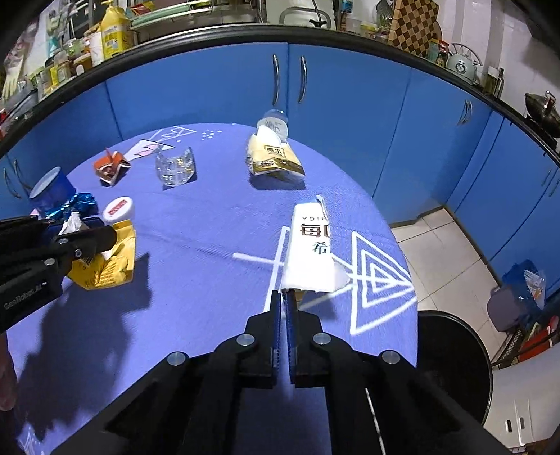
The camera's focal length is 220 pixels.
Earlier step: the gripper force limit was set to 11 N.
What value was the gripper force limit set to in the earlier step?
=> The gripper force limit was set to 11 N.
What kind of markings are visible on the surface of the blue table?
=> The table surface bears white line markings that form geometric shapes.
is the black bin at x=451, y=355 further away than 4 inches from cam
True or false?
=> true
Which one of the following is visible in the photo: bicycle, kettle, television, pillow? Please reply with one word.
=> Kettle
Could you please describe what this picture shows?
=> The picture shows black robotic grippers over a blue table scattered with crumpled wrappers and other small items, in a kitchen with blue cabinets.
